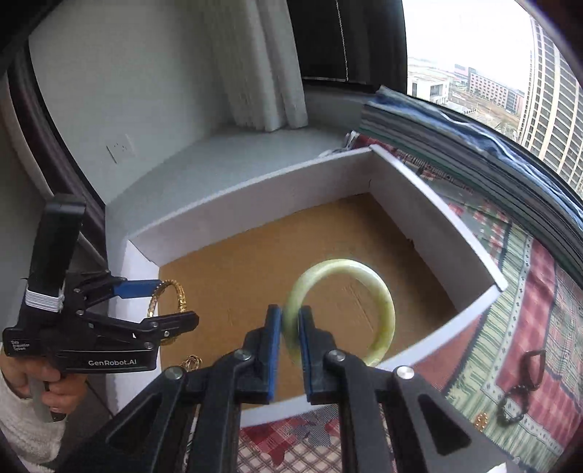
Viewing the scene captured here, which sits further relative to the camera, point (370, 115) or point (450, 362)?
point (370, 115)

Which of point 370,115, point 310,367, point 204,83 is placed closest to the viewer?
point 310,367

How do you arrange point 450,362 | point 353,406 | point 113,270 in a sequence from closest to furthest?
point 353,406, point 450,362, point 113,270

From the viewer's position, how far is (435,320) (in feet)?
0.81

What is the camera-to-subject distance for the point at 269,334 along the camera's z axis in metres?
0.10

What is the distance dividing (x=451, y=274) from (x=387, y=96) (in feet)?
1.60

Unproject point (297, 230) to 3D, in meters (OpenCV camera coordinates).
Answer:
(0.016, -0.035, 0.382)

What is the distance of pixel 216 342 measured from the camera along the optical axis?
0.28 m

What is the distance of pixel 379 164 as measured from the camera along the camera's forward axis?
1.114 ft

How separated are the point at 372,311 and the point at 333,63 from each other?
2.545 feet

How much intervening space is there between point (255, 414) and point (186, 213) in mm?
301

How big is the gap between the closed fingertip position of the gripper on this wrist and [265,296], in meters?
0.19

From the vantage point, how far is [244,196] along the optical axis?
34.5cm

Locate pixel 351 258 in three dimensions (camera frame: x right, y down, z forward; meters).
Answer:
(0.097, 0.011, 0.330)

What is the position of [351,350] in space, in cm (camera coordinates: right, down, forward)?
(7.8, 12.2, 25.0)

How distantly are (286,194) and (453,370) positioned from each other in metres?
0.38

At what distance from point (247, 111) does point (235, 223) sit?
0.54 m

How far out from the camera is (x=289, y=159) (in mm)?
547

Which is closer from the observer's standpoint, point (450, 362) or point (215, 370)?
point (215, 370)

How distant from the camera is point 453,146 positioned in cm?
35.9

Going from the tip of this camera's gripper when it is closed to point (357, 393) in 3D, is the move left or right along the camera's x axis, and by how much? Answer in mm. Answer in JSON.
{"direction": "right", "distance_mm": 21}

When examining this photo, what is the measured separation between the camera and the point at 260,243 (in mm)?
379

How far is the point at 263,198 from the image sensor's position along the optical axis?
0.36 metres

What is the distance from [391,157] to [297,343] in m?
0.33

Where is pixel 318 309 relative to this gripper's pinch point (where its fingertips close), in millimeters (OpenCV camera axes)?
(40, 42, 162)

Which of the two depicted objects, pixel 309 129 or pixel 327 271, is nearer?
pixel 327 271

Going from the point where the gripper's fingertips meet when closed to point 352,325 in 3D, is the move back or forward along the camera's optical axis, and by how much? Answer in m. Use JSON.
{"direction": "forward", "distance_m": 0.140}
